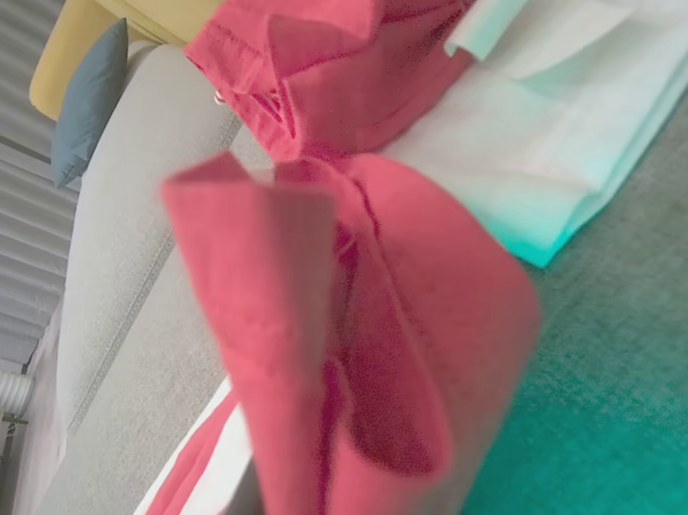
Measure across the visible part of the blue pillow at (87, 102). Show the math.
Actual size ≈ 59.3 cm
Edges: (52, 178), (125, 23)
Size in the image = sqrt((125 - 52)^2 + (178 - 23)^2) = 171 px
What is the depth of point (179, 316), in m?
0.25
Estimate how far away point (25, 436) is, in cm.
275.5
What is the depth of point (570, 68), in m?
0.10
